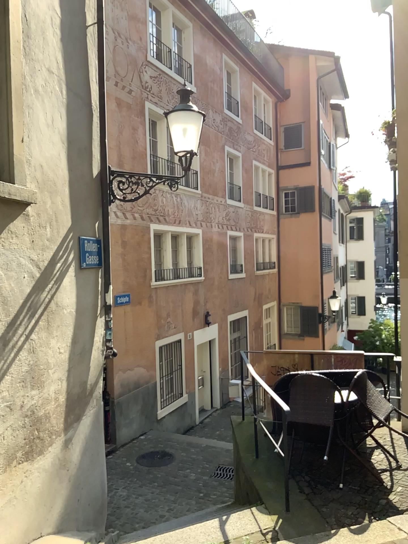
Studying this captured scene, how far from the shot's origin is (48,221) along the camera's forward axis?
373 cm

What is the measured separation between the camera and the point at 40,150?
142 inches

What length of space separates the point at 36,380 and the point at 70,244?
1248 millimetres

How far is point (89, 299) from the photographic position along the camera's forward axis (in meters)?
4.56

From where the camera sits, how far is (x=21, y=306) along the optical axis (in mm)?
3336

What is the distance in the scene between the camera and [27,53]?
351 centimetres

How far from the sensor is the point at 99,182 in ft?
15.7

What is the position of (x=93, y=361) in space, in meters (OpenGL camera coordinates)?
(-1.15, -0.94, -4.70)

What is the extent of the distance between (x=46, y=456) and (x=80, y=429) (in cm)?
74

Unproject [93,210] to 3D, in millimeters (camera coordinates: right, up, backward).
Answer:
(-1147, 618, -4664)

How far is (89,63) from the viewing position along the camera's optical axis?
4.66 meters

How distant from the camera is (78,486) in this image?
449 centimetres

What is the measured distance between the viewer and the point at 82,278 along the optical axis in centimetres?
441

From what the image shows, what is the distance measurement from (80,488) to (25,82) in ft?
12.5

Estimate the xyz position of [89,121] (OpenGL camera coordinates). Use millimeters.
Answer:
(-1176, 1519, -4609)
